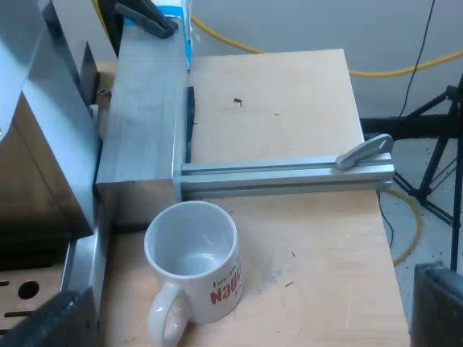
Longest side of the white mug near (194,249) — how long?
Answer: about 0.115 m
Say which is nearer to the lens: the desk near (299,105) or the white mug near (194,249).
Answer: the white mug
